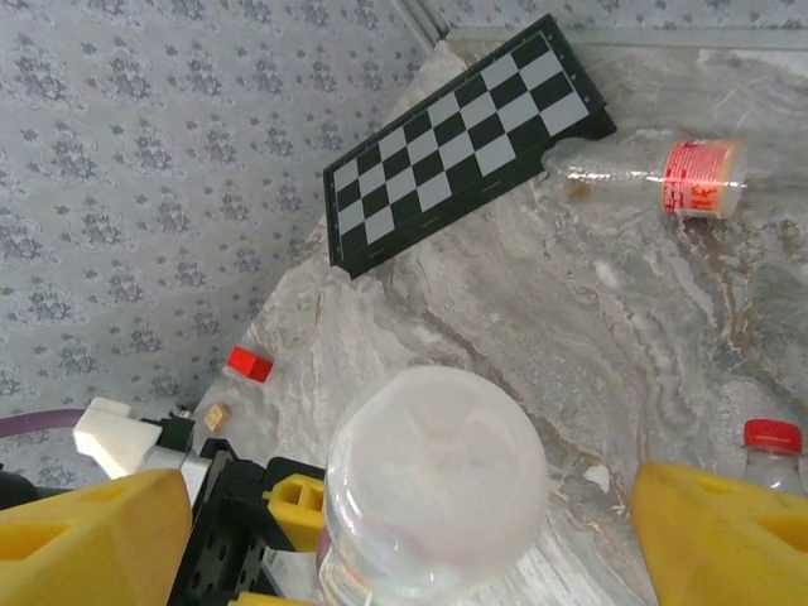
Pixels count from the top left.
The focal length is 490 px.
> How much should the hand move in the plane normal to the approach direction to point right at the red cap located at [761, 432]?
22 centimeters to the right, then 13 centimeters down
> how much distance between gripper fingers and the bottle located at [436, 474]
3 centimeters
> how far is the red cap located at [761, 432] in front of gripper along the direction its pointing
17 centimeters
